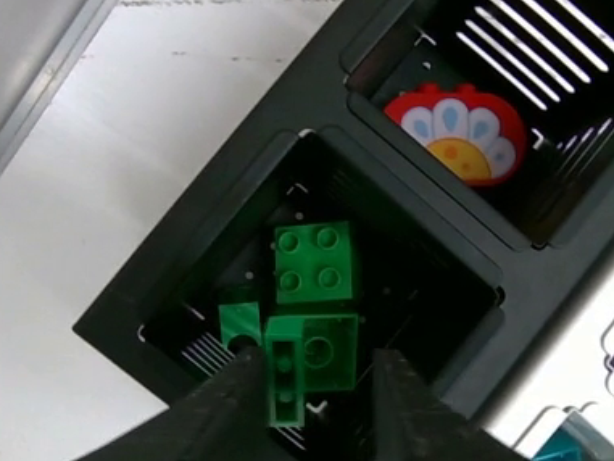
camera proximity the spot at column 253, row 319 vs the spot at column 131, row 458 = spot at column 131, row 458
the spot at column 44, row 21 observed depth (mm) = 317
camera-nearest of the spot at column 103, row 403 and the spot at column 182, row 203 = spot at column 182, row 203
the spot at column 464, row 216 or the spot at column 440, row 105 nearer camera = spot at column 464, row 216
